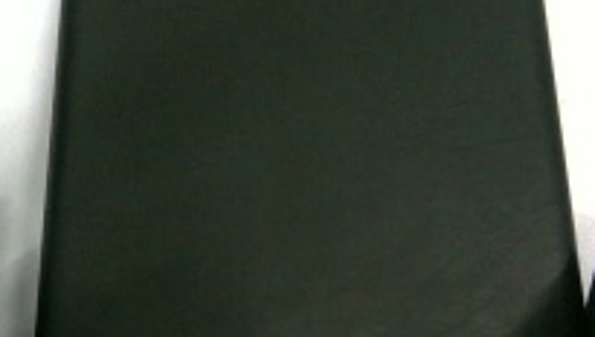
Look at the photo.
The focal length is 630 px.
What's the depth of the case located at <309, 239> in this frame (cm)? 9.4 centimeters.
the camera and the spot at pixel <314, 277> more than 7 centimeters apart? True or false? True.
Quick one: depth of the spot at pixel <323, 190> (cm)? 9.6 centimeters.
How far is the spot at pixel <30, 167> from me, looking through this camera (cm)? 11.4 centimeters.
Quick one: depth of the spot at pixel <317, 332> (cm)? 9.0 centimeters.
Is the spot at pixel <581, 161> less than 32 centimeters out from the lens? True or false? True.
